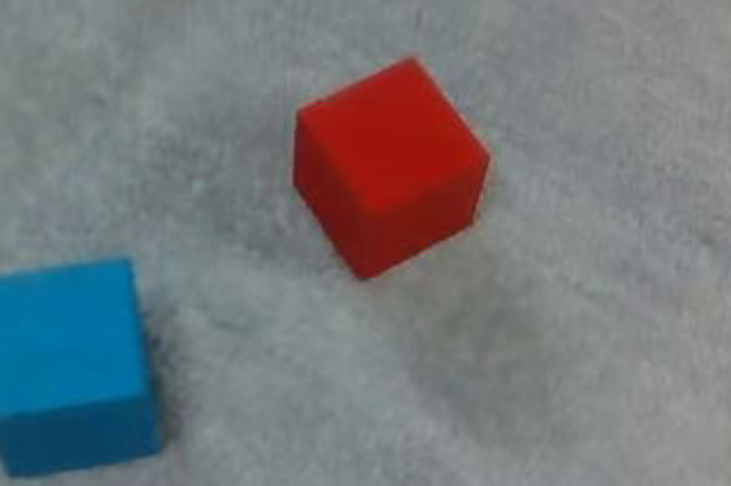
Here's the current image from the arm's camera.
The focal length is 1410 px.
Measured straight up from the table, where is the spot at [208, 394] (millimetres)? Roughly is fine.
~0 mm

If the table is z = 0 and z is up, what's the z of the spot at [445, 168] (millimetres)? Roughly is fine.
~37 mm

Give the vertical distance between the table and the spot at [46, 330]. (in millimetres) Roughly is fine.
~41 mm

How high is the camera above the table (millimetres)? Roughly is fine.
~343 mm

